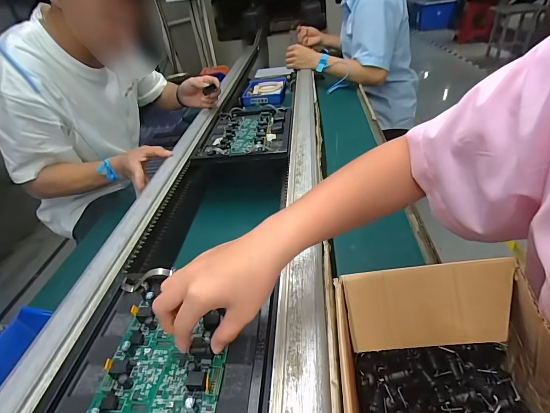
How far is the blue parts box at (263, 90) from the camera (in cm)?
126.4
